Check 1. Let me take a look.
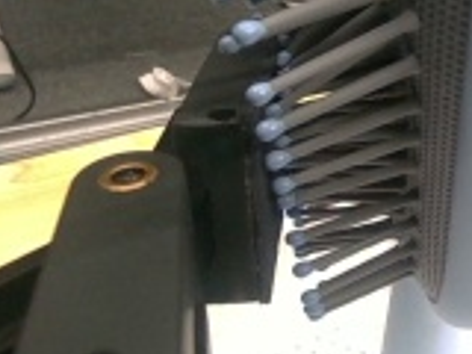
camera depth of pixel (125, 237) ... 72 mm
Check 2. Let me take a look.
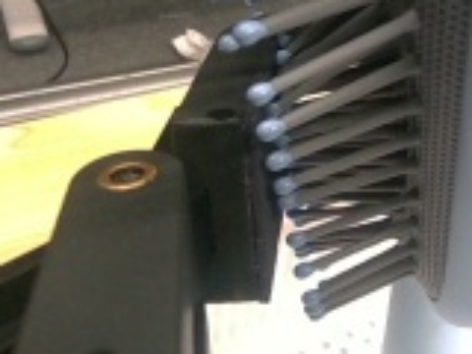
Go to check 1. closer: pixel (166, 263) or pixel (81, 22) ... Pixel (166, 263)
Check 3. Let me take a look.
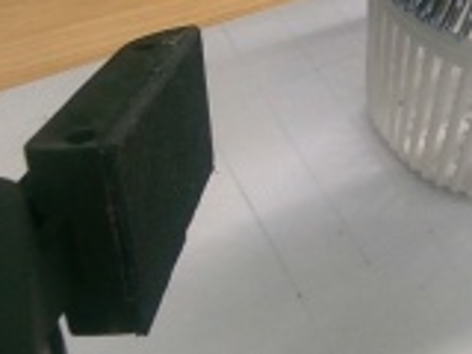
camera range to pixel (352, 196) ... 271 mm
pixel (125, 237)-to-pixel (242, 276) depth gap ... 173 mm
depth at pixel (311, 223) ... 266 mm
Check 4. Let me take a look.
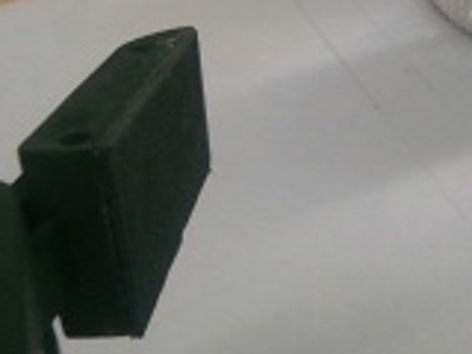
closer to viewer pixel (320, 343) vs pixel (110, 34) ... Pixel (320, 343)
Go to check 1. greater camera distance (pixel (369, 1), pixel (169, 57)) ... Pixel (169, 57)
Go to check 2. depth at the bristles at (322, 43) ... 86 mm
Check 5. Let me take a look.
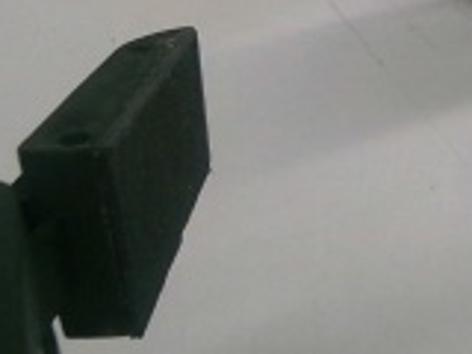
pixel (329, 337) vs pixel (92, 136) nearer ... Pixel (92, 136)
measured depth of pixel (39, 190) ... 82 mm
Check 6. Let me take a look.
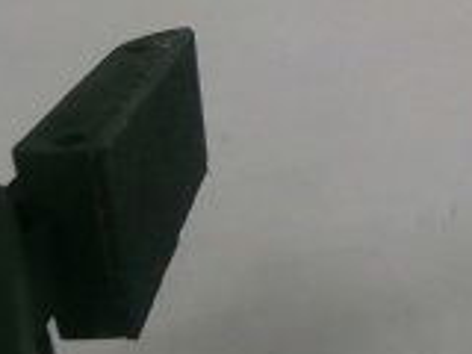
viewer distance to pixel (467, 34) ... 202 mm
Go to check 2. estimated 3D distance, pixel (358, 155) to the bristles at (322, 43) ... 16 mm
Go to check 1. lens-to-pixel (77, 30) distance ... 1520 mm
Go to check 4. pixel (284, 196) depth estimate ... 264 mm
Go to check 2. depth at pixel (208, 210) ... 87 mm
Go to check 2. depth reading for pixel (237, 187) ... 85 mm
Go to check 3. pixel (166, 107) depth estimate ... 94 mm
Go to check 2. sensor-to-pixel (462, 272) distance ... 93 mm
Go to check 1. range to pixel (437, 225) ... 89 mm
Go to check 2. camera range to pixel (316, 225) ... 99 mm
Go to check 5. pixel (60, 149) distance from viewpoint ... 79 mm
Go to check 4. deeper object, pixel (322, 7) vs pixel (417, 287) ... Pixel (322, 7)
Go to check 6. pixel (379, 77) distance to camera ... 191 mm
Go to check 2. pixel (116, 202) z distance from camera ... 78 mm
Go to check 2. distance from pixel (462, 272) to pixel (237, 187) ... 36 mm
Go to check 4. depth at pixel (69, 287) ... 86 mm
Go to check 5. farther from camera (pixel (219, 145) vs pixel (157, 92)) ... Pixel (219, 145)
